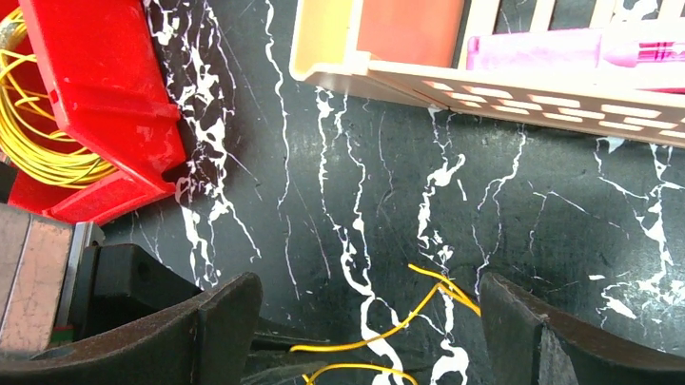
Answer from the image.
Is the neat yellow coil at (69, 168) to the gripper's left or to its right?
A. left
B. right
A
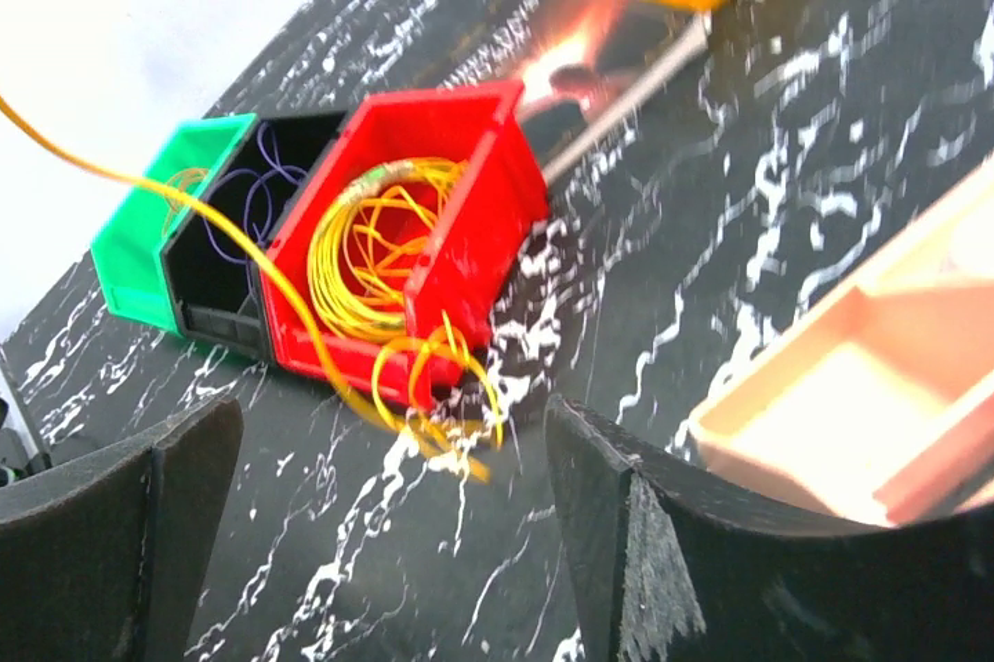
Is the peach file tray at (851, 428) to the gripper's left or to its right?
A. right
B. left
A
